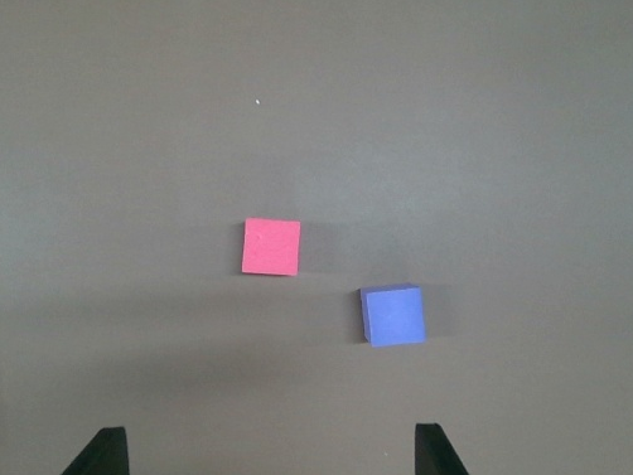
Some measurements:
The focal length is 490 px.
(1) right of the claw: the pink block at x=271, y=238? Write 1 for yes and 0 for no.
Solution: 0
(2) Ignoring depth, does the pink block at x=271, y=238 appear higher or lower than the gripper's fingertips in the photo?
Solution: higher
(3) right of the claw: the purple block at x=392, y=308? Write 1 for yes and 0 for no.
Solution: 1
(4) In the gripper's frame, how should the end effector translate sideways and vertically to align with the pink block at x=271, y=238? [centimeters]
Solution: left by 2; up by 4
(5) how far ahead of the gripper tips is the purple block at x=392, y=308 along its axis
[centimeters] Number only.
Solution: 36
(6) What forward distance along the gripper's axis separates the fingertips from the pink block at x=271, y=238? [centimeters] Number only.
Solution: 37
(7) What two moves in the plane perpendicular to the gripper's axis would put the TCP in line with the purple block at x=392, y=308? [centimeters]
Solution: right by 11; down by 4
